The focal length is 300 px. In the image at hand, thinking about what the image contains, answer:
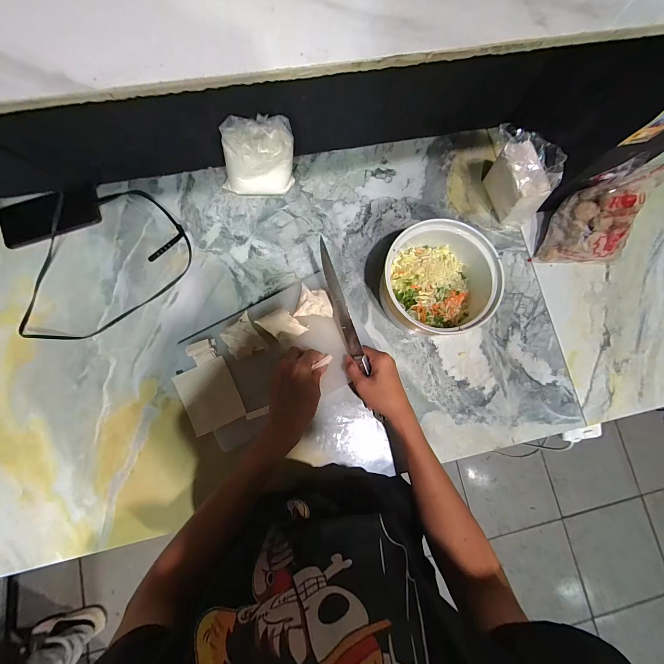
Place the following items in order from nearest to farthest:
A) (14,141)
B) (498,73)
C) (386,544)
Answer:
(386,544) → (14,141) → (498,73)

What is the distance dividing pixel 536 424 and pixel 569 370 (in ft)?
0.38

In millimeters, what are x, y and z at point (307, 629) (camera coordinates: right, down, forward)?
(-19, 235, 238)

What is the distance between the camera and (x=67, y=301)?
0.50 metres

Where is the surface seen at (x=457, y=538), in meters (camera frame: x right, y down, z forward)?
(0.153, 0.254, 0.371)

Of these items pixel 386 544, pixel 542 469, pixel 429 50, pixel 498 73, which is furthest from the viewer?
pixel 542 469

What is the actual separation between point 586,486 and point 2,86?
187.7 cm

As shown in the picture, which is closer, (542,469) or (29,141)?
(29,141)

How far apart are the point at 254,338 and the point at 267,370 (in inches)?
2.24

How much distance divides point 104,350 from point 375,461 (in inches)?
18.87

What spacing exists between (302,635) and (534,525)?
4.762ft

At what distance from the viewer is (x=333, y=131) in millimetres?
546

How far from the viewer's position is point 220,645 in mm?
223

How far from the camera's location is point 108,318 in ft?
1.65

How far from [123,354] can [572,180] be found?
2.552 feet

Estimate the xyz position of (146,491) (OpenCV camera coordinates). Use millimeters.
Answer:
(-285, 244, 462)

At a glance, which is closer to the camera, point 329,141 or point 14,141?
point 14,141

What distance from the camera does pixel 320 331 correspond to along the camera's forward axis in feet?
1.70

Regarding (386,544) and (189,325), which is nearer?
(386,544)

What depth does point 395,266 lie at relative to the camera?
0.52 meters

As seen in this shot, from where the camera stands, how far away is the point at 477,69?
49.2 centimetres

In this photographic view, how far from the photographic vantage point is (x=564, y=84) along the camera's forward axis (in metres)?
0.45

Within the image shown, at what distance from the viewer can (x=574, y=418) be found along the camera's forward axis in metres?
0.52
